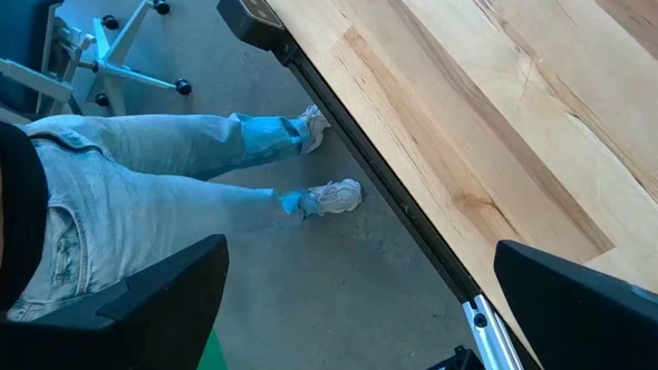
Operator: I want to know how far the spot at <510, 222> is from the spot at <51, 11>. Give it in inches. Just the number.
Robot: 63.7
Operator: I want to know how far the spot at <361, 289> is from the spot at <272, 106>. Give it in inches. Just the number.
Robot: 30.1
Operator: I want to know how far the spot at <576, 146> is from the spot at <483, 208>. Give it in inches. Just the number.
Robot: 3.1
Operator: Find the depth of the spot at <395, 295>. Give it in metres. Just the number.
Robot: 1.198
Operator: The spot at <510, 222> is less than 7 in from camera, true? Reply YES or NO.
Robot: NO
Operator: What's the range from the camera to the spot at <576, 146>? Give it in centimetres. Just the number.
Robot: 25.3
